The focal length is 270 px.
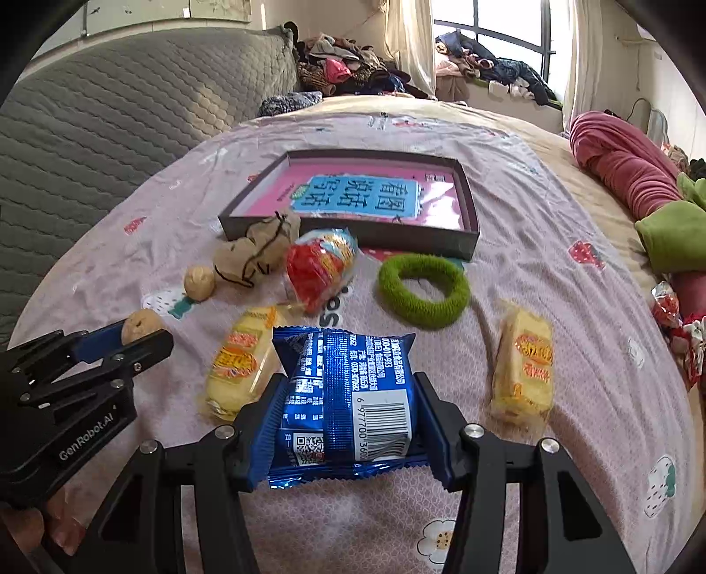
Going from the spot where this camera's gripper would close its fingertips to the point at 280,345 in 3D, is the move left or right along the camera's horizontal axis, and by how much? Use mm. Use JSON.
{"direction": "left", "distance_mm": 34}

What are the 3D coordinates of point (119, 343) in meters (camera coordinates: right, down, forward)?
(-0.159, 0.024, 0.135)

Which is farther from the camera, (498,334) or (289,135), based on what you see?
(289,135)

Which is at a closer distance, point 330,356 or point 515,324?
point 330,356

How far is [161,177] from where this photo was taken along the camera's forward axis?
18.63 inches

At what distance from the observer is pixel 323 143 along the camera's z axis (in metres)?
0.501

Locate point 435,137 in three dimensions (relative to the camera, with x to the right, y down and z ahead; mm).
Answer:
(198, -398, 517)

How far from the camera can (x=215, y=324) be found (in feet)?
0.709

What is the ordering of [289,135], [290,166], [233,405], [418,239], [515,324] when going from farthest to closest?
[289,135] > [290,166] > [418,239] > [515,324] > [233,405]

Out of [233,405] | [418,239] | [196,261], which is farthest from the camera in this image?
[196,261]

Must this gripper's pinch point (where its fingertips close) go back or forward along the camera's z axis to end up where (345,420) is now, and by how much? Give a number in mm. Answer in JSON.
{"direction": "back", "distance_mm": 36}

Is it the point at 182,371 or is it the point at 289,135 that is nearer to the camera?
the point at 182,371

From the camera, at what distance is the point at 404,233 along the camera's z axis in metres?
0.261

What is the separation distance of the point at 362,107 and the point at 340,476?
1.260 m

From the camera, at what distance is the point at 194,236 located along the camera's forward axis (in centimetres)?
31.9

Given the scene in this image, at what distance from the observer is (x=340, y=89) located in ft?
4.359

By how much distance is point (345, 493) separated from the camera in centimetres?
12.5

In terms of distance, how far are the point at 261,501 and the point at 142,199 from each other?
617 mm

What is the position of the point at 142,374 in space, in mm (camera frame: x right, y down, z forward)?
(-182, 57, 180)

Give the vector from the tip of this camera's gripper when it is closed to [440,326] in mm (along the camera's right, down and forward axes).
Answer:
(66, -23, 66)

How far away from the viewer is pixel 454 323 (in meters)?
0.199

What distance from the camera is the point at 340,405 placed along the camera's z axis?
9.7cm

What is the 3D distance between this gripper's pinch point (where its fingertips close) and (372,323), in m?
0.085

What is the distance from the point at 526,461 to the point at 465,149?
1.928 ft

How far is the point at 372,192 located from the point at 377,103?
1044mm

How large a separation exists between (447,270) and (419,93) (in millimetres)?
2189

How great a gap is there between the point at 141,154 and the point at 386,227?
77.6 centimetres
